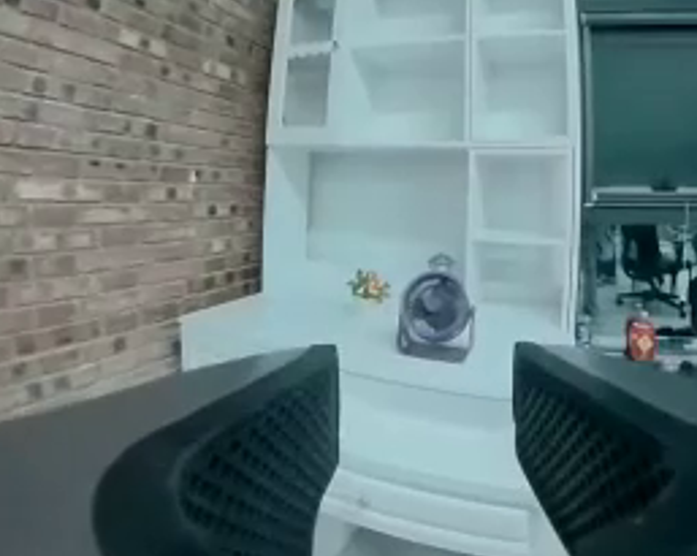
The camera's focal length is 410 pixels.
1. Check if the point at x=329, y=180 is closer to camera than the point at x=416, y=4.
Nope.
2. the depth at the point at x=259, y=259, in centimetres?
165
3. How far into the scene is the point at x=671, y=299, counting from the camera, in centimetres?
153
4. Please determine how far apart the point at x=416, y=4 and the point at x=193, y=80 are. In centimetres, please.
84
5. Find the distance between the point at x=52, y=23 and the camera. In centimetres, please.
76
6. How far is the point at x=193, y=93 from me, looking through this camera, in centimetres?
120
